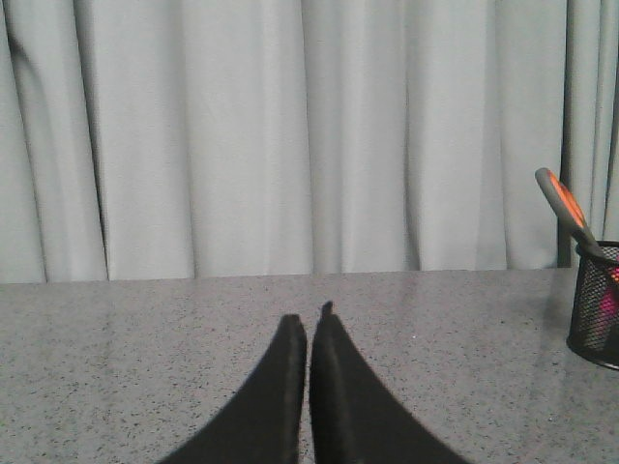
Looking through the camera, the spot at pixel (2, 56) is about 53 centimetres away.
In this photo, of the spot at pixel (565, 118) and the spot at pixel (298, 371), the more distant one is the spot at pixel (565, 118).
The z-distance from the camera to the spot at pixel (467, 143) is 64 centimetres.
When the spot at pixel (599, 412) and the spot at pixel (515, 61) are compared by camera distance, the farther is the spot at pixel (515, 61).
As the crow flies, the spot at pixel (515, 61) to the spot at pixel (467, 143) is 14 centimetres.
